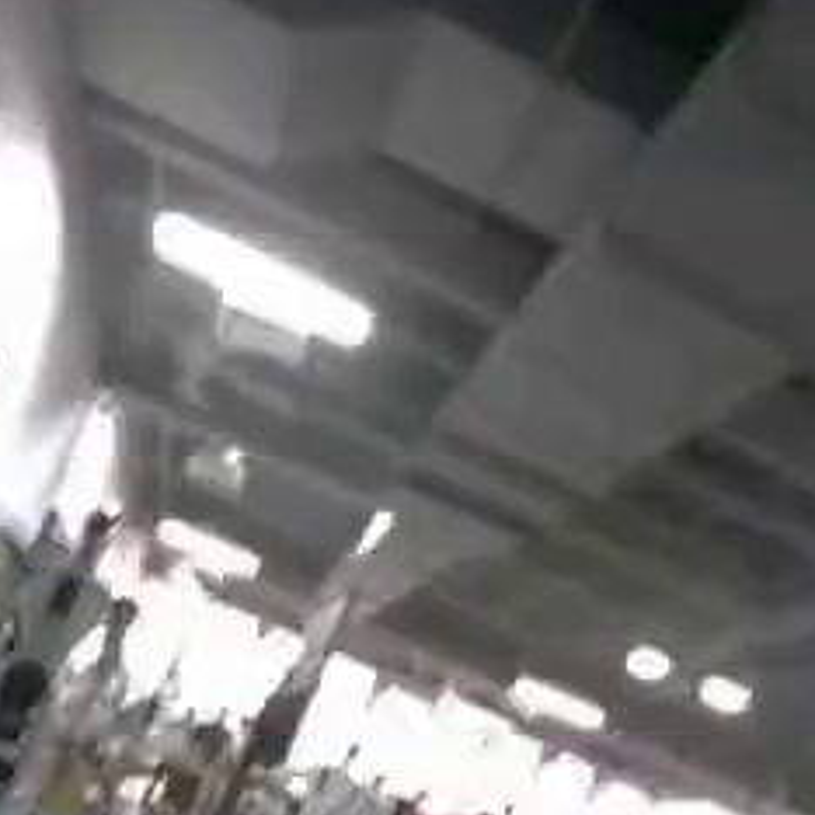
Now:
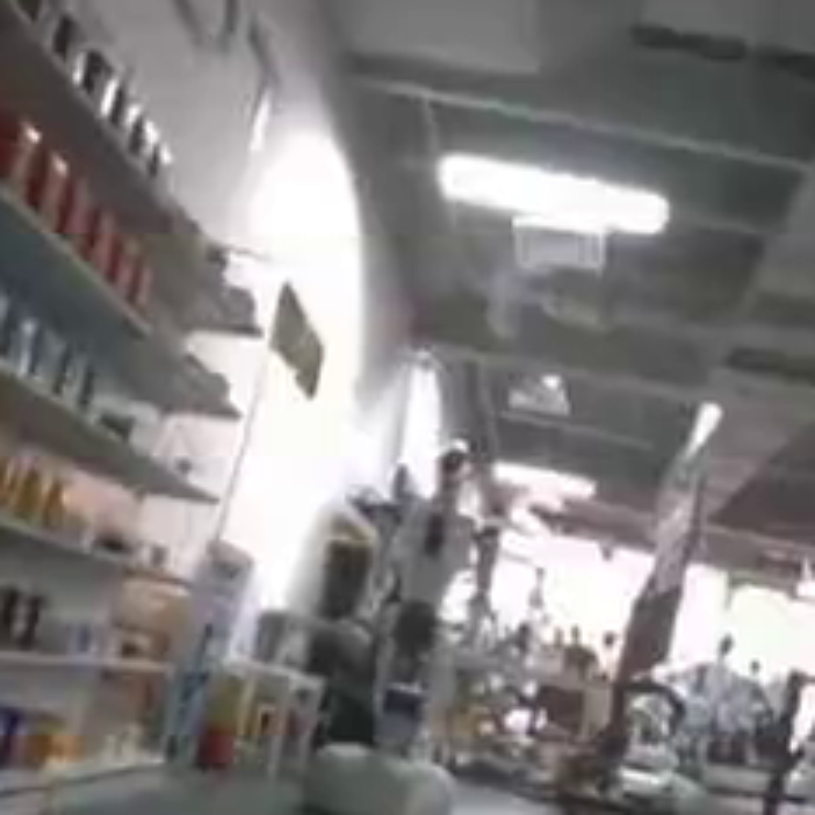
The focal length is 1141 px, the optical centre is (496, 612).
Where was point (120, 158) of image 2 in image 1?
out of view
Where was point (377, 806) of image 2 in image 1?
out of view
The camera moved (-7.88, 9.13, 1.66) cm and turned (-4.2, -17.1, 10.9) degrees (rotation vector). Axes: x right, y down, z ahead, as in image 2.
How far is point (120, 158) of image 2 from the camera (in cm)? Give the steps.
In image 1: out of view, so can't triangulate
Depth by eye: about 255.1 cm
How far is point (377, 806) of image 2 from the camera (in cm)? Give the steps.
In image 1: out of view, so can't triangulate
Depth by eye: about 420.2 cm
